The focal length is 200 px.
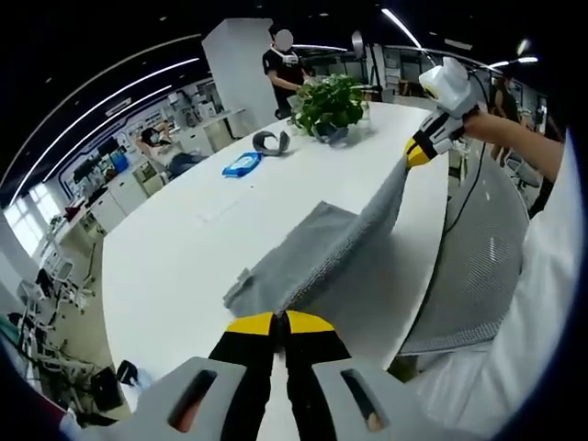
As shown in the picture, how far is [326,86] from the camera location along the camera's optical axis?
2.349 feet

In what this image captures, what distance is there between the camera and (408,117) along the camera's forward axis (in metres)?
1.033

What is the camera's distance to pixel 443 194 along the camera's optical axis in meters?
0.437

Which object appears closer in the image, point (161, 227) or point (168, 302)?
point (168, 302)

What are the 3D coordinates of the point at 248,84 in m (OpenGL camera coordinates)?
(-0.634, 2.303, -2.611)

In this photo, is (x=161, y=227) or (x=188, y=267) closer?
(x=188, y=267)

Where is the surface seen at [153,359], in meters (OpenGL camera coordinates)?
(-0.284, -0.292, -0.264)

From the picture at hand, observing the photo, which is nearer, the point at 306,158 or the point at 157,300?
the point at 157,300

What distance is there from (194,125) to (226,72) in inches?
47.33

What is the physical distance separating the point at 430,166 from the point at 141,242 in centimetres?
111.2

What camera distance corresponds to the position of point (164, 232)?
59.3 cm

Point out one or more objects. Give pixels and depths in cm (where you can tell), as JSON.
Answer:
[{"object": "blue packet", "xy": [243, 165], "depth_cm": 76.6}, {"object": "grey towel", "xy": [317, 253]}, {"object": "potted green plant", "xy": [329, 101], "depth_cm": 72.1}, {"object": "white table", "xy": [175, 266], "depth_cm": 46.0}]

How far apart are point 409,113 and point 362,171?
3.661ft

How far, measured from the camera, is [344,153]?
28.38 inches

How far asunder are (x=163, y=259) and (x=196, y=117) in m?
3.416

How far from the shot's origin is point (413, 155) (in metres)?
0.252

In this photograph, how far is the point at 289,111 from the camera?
5.122ft

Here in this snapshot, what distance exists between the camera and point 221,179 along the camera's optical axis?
0.780 m
